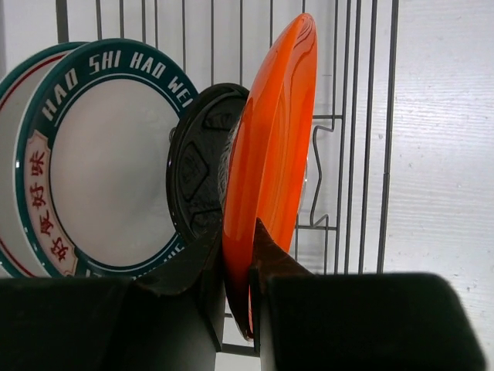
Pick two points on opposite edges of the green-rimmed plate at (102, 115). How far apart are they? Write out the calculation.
Physical span ≈ 15.5 cm
Edges: (93, 271), (113, 39)
Span in pixels = √((113 - 93)² + (271 - 39)²) = 233 px
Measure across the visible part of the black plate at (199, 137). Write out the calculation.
Physical span ≈ 11.6 cm
Edges: (183, 239), (217, 84)
Span in pixels = √((217 - 183)² + (239 - 84)²) = 159 px
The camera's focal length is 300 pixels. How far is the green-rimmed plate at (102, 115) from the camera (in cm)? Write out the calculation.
Depth = focal length × physical span / span in pixels = 300 × 15.5 / 233 = 20.0 cm
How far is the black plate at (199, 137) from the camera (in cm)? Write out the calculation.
Depth = focal length × physical span / span in pixels = 300 × 11.6 / 159 = 21.9 cm
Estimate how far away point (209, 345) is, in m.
0.09
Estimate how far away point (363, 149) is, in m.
0.31
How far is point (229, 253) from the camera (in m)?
0.10
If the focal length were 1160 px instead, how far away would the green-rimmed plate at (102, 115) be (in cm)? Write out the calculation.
Depth = focal length × physical span / span in pixels = 1160 × 15.5 / 233 = 77.2 cm
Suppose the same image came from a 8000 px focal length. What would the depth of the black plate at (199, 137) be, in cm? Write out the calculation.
Depth = focal length × physical span / span in pixels = 8000 × 11.6 / 159 = 583.6 cm
